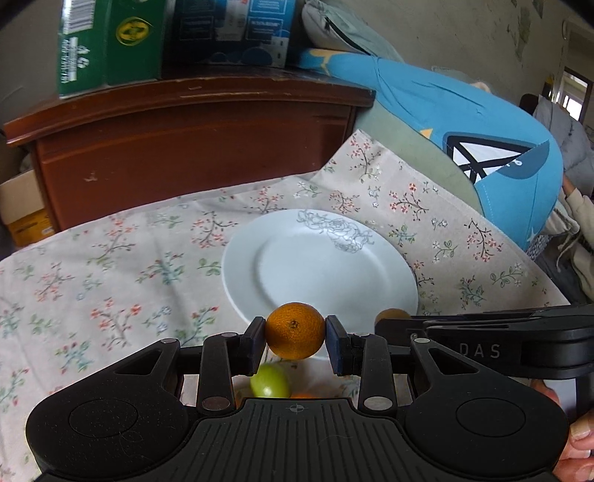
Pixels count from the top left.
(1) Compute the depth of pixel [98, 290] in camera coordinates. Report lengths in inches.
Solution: 8.9in.
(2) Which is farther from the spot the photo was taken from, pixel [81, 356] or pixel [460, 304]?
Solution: Pixel [460, 304].
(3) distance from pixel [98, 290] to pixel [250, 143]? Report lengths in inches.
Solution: 10.0in.
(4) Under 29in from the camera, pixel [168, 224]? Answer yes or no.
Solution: Yes.
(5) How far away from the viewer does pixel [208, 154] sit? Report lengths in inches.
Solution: 12.5in.
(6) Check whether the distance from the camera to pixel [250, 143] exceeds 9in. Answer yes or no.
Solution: Yes.
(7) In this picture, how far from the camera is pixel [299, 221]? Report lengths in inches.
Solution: 13.4in.
